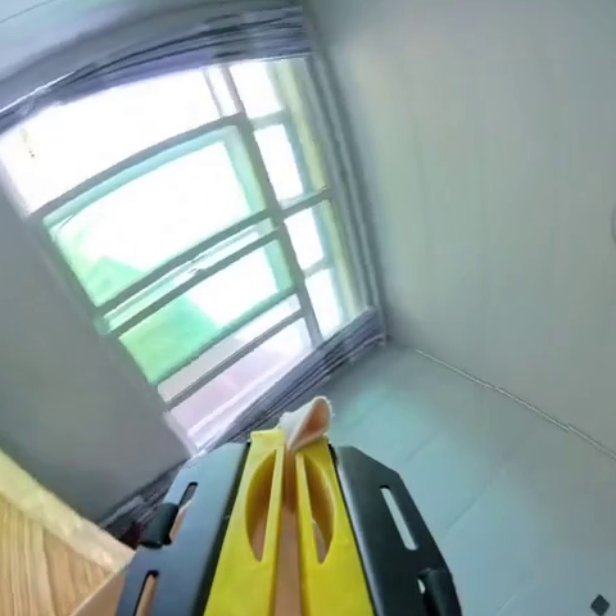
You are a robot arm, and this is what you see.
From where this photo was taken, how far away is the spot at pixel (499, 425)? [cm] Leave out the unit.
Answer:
249.4
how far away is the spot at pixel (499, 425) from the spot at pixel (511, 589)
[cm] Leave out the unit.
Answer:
126.5
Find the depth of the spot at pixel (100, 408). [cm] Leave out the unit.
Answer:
209.1
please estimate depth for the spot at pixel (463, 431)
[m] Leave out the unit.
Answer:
2.527
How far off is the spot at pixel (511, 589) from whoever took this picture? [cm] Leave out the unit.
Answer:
146.7
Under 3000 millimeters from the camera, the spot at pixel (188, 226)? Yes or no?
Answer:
Yes
